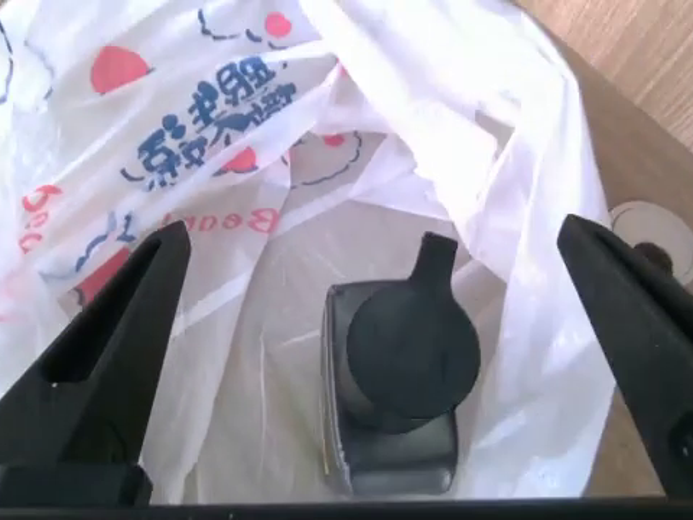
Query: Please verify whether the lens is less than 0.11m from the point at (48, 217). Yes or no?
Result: No.
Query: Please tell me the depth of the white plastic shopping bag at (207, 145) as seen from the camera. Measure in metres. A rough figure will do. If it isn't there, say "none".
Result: 0.24
